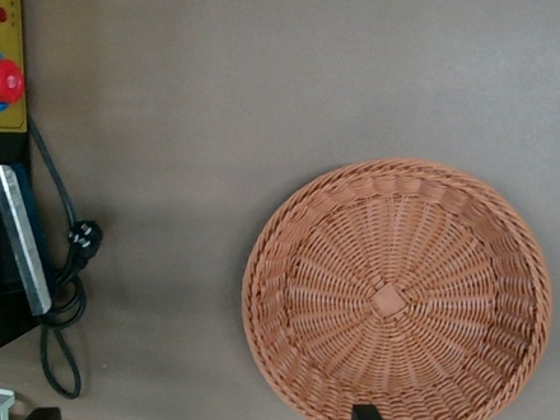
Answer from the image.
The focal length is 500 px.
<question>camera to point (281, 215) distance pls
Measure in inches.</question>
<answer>18.7 inches, roughly.</answer>
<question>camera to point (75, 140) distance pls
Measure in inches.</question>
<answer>21.8 inches, roughly.</answer>
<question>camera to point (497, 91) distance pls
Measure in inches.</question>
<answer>19.1 inches, roughly.</answer>
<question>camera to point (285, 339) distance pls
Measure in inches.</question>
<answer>20.8 inches, roughly.</answer>
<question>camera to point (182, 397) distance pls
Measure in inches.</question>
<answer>22.9 inches, roughly.</answer>
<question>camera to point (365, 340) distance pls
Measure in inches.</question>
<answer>20.6 inches, roughly.</answer>
